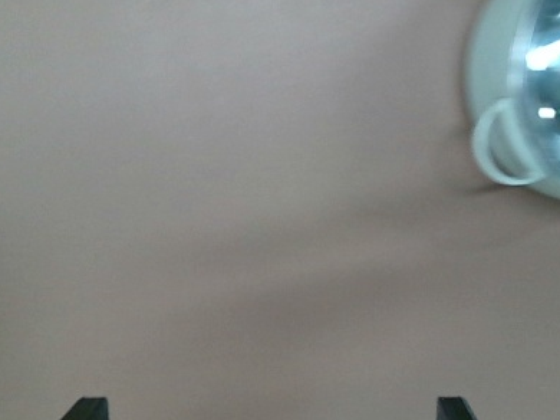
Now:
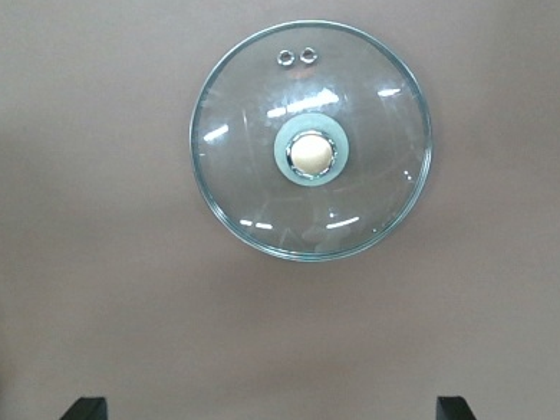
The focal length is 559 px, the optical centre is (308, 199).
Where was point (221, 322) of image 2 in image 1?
[95, 363]
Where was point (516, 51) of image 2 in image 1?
[383, 101]
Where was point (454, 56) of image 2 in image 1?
[322, 105]
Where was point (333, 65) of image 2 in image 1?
[203, 111]
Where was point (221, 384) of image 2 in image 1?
out of view
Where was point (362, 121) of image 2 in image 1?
[233, 166]
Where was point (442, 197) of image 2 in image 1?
[315, 243]
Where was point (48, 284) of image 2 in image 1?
out of view
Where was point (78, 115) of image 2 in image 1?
out of view
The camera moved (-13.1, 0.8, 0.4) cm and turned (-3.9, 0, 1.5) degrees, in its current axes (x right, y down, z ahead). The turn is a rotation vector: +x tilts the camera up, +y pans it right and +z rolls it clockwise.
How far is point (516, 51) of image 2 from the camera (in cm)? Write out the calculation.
Match in image 1: (383, 101)
Lens distortion: small
With the camera's turn undone = (383, 101) rotated by (3.9, 0, -1.5) degrees = (381, 59)
Parallax in x = 381 − 516 = -135 px
Pixels from centre = 381 − 308 = 73 px
Depth = (focal length × move right − pixels from centre × move ahead) ÷ parallax = (559 × (-13.1) − 73 × 0.4) ÷ (-135) = (-7322.9 − 29.2) ÷ (-135) = -7352.1 ÷ (-135) = 54.5 cm
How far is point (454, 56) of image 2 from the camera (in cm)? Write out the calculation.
Match in image 1: (322, 105)
Lens distortion: small
With the camera's turn undone = (322, 105) rotated by (3.9, 0, -1.5) degrees = (319, 65)
Parallax in x = 319 − 454 = -135 px
Pixels from centre = 319 − 308 = 11 px
Depth = (focal length × move right − pixels from centre × move ahead) ÷ parallax = (559 × (-13.1) − 11 × 0.4) ÷ (-135) = (-7322.9 − 4.4) ÷ (-135) = -7327.3 ÷ (-135) = 54.3 cm
